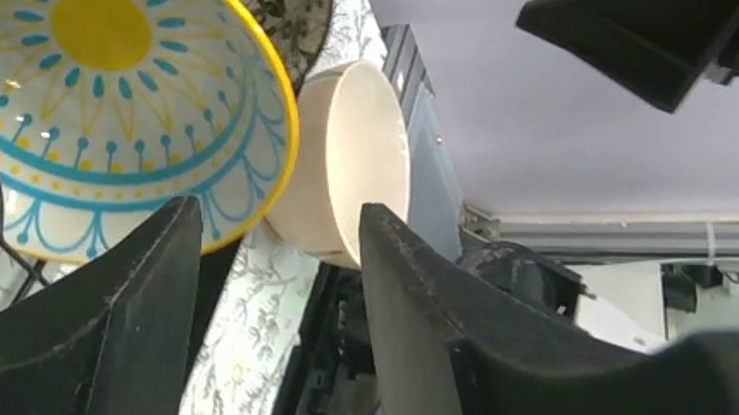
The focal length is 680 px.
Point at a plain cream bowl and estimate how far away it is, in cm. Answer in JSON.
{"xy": [353, 150], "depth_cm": 42.9}
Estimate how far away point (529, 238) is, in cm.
74.6
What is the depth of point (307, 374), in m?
0.414
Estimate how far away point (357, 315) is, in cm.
44.5
